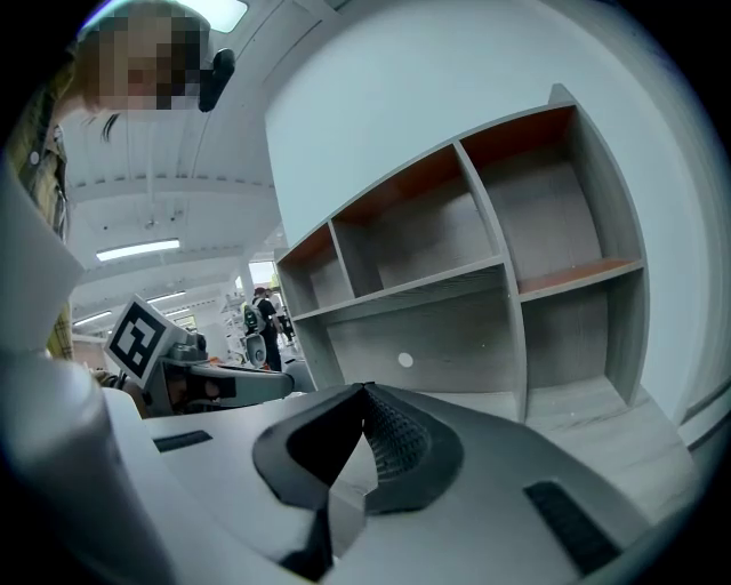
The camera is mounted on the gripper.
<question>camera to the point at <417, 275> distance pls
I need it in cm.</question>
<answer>44.0 cm</answer>
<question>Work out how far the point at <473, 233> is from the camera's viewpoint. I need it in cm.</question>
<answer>34.1 cm</answer>
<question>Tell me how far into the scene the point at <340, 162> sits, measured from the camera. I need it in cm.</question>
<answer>49.0 cm</answer>
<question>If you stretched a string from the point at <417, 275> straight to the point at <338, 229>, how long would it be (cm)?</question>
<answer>23.4 cm</answer>
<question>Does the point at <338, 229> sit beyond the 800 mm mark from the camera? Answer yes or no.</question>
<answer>no</answer>
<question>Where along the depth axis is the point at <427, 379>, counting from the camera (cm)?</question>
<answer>48.1 cm</answer>
